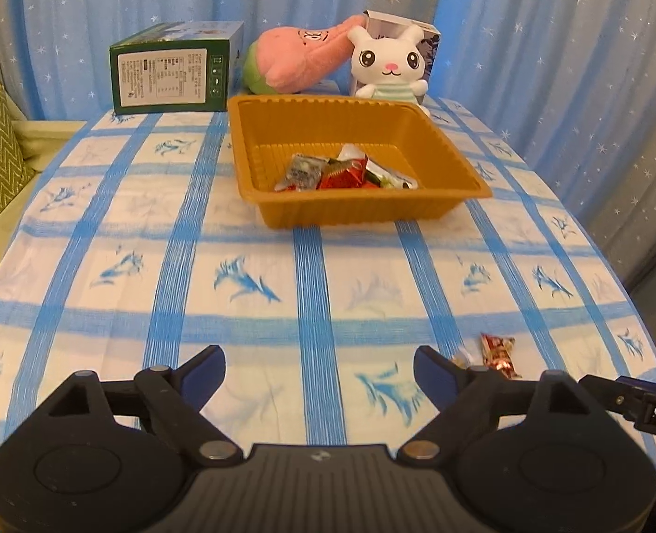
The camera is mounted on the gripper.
Distance of point [105, 201] from the lens? 329 millimetres
Tell me how far it is between point [203, 165] and point [291, 222]. 154 millimetres
For this image, determine the depth of point [243, 6]. 665 millimetres
